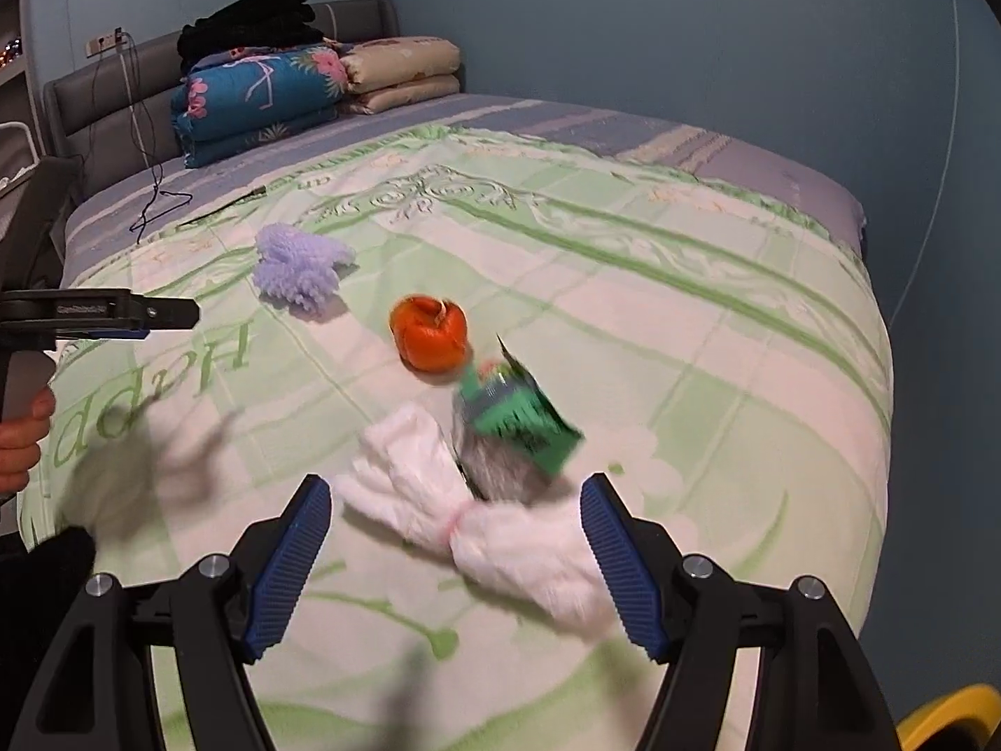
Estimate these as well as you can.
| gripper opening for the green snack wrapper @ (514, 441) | 7 cm. |
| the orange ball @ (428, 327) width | 5 cm. |
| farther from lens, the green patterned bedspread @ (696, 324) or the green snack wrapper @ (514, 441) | The green patterned bedspread. |
